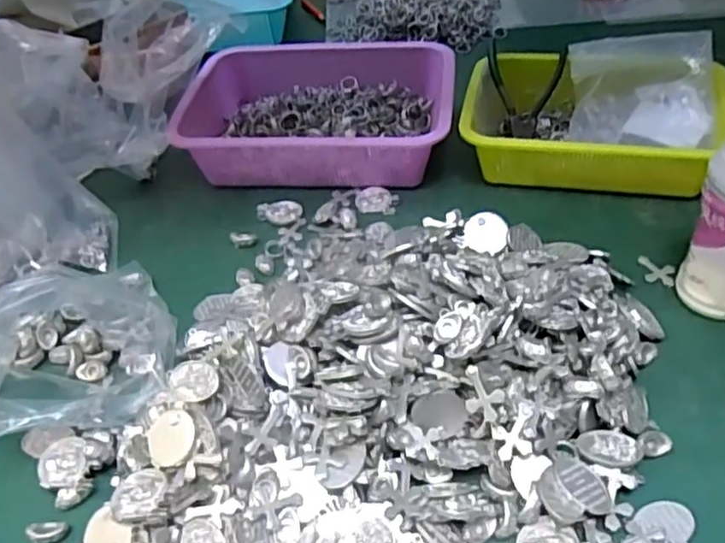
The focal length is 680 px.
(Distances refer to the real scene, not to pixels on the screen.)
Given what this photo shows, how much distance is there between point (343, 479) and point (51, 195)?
45.1 cm

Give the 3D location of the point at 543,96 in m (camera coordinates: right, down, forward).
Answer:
(0.207, -0.201, 0.779)

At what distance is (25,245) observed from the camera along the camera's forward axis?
2.172 feet

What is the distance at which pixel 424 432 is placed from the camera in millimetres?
475

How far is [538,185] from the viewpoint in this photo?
70.7cm

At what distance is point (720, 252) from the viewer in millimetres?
533

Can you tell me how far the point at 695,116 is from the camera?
27.17 inches

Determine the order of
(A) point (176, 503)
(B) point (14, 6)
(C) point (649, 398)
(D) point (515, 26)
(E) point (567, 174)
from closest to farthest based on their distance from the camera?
1. (A) point (176, 503)
2. (C) point (649, 398)
3. (E) point (567, 174)
4. (B) point (14, 6)
5. (D) point (515, 26)

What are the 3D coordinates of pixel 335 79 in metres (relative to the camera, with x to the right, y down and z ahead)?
(-0.034, -0.242, 0.851)

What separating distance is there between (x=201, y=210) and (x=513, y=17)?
1.895 feet

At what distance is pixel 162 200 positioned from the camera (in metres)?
0.77

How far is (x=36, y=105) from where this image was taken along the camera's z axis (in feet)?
2.52

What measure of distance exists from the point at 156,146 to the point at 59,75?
0.690 feet

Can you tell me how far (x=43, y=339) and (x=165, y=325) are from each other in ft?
0.40

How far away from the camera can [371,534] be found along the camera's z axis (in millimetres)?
423

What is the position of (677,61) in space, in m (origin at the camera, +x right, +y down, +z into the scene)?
(0.337, -0.224, 0.729)

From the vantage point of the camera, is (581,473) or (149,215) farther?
(149,215)

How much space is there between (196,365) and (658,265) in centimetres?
41.9

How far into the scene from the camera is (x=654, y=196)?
68.0 centimetres

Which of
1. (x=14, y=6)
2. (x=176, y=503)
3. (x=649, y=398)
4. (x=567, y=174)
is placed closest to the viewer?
(x=176, y=503)

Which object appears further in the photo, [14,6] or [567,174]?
[14,6]

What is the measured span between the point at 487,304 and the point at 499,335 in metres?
0.02

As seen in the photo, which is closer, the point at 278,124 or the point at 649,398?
the point at 649,398
